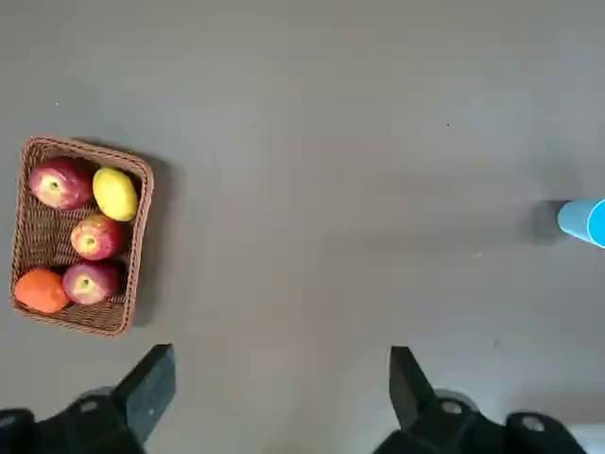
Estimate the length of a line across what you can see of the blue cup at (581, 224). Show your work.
True size ≈ 5.9 cm
Edges: (581, 200), (581, 238)
Size in the image = 238 - 200 = 38 px
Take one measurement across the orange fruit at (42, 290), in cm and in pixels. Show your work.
True size ≈ 6.3 cm
Edges: (34, 308), (52, 272)
Size in the image = √((52 - 34)² + (308 - 272)²) = 40 px
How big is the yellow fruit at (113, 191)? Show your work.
True size ≈ 8.8 cm
Edges: (102, 168), (128, 220)
Size in the image = √((128 - 102)² + (220 - 168)²) = 58 px
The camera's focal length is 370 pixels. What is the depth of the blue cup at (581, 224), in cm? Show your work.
Distance = focal length · true size / size in the image = 370 · 5.9 / 38 = 57.4 cm
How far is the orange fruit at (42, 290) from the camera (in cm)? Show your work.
Distance = focal length · true size / size in the image = 370 · 6.3 / 40 = 58.3 cm
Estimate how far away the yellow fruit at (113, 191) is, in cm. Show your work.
Distance = focal length · true size / size in the image = 370 · 8.8 / 58 = 56.1 cm
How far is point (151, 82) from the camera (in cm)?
57.5
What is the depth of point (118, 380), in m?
0.679
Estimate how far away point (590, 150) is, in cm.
59.4
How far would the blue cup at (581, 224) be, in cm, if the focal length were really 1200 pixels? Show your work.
Distance = focal length · true size / size in the image = 1200 · 5.9 / 38 = 186.3 cm
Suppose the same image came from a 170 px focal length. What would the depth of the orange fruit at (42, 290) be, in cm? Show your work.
Distance = focal length · true size / size in the image = 170 · 6.3 / 40 = 26.8 cm
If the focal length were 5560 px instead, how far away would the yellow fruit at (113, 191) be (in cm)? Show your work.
Distance = focal length · true size / size in the image = 5560 · 8.8 / 58 = 843.6 cm
